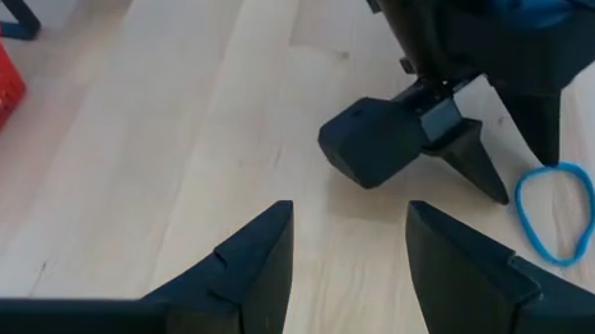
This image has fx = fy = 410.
From the viewpoint of this photo, the spot at pixel column 349, row 212 is 25.8 centimeters away.
Relative to the camera, the spot at pixel column 375, row 305 sits at a depth of 23.4 centimeters.
The spot at pixel column 157, row 116 lies at a distance from the spot at pixel column 478, row 36 of about 21.7 centimeters.
The spot at pixel column 375, row 305 and the spot at pixel column 349, row 212 are 5.6 centimeters apart.
The distance between the lens and the spot at pixel column 157, row 116 is 29.5 centimeters.
The Euclidean distance from the spot at pixel column 361, row 205 to the spot at pixel column 393, row 318 measures 6.7 centimeters.
